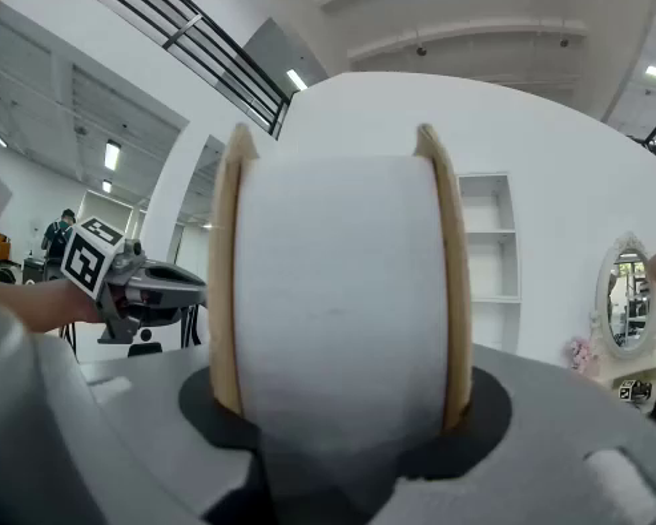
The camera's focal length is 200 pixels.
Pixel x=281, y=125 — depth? 2.10 m
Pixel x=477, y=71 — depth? 1.94 m
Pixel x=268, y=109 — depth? 2.03 m
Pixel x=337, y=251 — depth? 0.06 m
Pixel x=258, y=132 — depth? 1.88 m
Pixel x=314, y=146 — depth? 1.71 m
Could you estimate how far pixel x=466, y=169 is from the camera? 1.00 m
